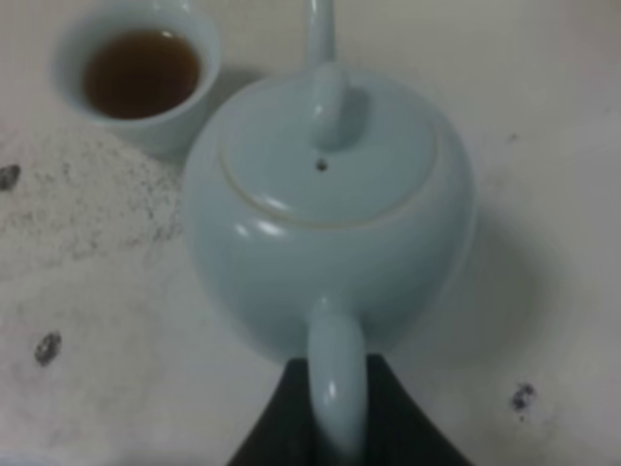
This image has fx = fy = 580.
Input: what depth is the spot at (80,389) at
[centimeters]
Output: It's roughly 19.1 centimeters from the lens.
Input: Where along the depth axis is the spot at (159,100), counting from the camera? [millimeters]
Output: 209 millimeters from the camera.
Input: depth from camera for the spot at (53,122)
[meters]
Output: Roughly 0.235 meters from the viewpoint.
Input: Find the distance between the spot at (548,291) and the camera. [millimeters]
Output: Roughly 208 millimeters.
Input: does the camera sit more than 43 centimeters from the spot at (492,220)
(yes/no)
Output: No
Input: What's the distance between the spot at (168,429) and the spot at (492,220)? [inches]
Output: Estimated: 5.3 inches.
